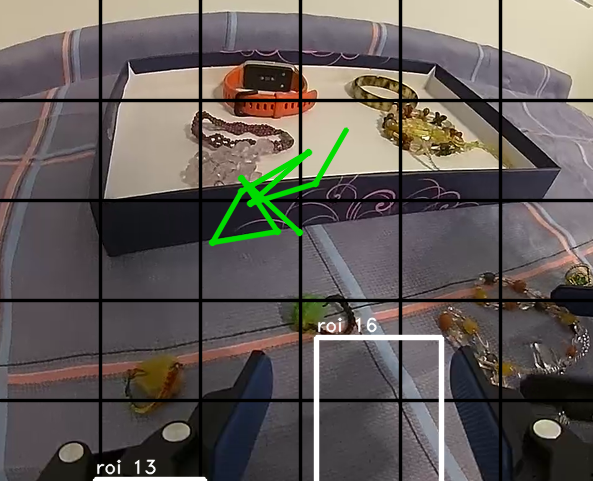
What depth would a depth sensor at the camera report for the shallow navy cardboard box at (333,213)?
about 19.3 cm
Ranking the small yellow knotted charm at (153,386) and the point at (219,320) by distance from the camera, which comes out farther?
the point at (219,320)
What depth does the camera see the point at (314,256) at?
about 18.1 cm
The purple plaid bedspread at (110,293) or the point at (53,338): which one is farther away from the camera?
the purple plaid bedspread at (110,293)
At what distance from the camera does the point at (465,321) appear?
about 16.1 cm
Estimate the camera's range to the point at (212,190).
about 16.0 cm
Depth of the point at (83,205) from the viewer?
about 18.6 cm
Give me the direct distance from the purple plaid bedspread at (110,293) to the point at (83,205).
about 6.6 cm
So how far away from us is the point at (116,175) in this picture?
about 20.4 cm
